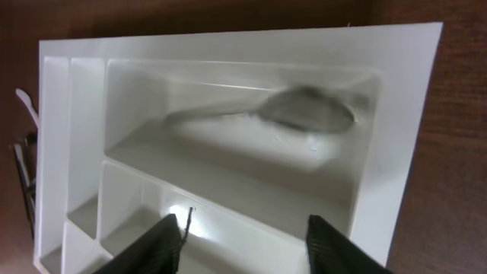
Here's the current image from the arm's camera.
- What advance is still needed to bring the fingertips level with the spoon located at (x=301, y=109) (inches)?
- Roughly 4.1 inches.
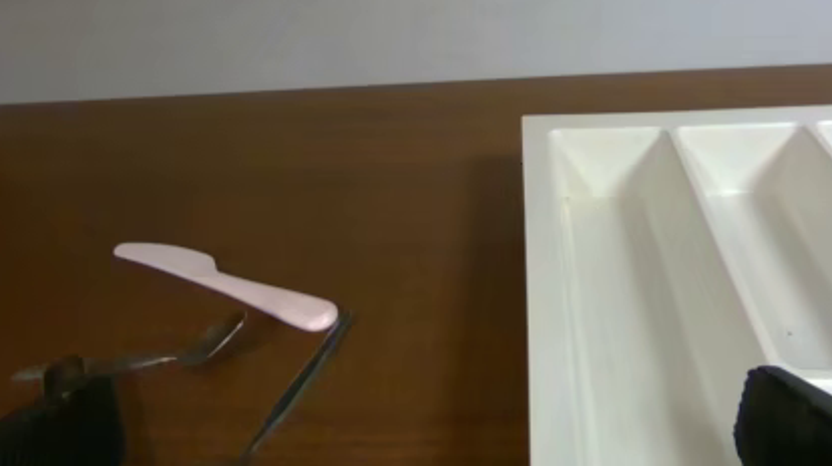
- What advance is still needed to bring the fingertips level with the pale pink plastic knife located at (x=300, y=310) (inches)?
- Roughly 8.7 inches.
